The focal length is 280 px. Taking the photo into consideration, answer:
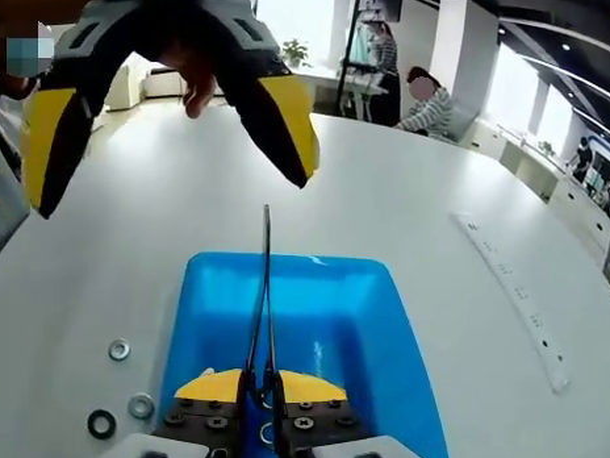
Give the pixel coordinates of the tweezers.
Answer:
[264,282]

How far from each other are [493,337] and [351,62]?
5.975 feet

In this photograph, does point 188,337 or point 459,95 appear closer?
point 188,337

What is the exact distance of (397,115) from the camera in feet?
7.036

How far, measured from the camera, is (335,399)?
3.19 inches

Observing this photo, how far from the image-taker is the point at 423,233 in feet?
1.043

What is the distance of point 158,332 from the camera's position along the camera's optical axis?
0.156m

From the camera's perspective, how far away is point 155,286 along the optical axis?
186mm

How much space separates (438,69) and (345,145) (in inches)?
159.77

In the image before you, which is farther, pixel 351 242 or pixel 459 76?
pixel 459 76

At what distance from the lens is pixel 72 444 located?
76 mm

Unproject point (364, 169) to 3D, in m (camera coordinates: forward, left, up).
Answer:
(0.440, -0.099, 0.097)

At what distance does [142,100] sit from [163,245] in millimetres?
4618

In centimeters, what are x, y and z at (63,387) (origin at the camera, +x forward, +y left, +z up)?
(10.1, 14.6, -9.8)

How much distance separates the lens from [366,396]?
5.71 inches

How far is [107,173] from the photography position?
0.311 m

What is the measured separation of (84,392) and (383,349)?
7.29 inches

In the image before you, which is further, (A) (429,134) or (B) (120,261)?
(A) (429,134)
